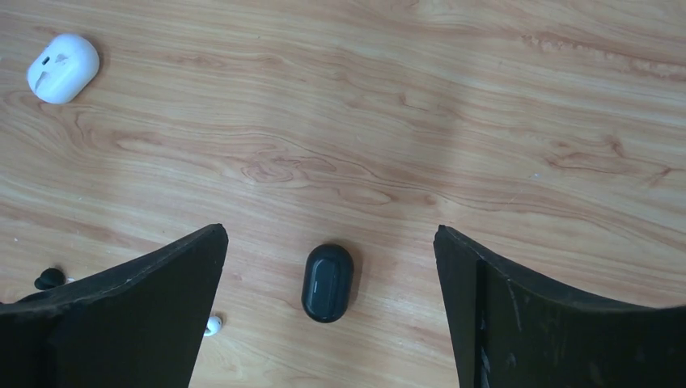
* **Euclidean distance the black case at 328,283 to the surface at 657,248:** 9.9 in.
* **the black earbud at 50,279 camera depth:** 13.1 in.
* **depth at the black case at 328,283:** 11.0 in.
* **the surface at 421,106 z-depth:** 10.8 in.
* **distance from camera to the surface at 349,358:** 12.1 in.
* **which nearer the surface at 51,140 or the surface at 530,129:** The surface at 530,129.
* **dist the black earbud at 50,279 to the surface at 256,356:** 8.5 in.
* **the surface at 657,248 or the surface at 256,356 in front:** The surface at 657,248.
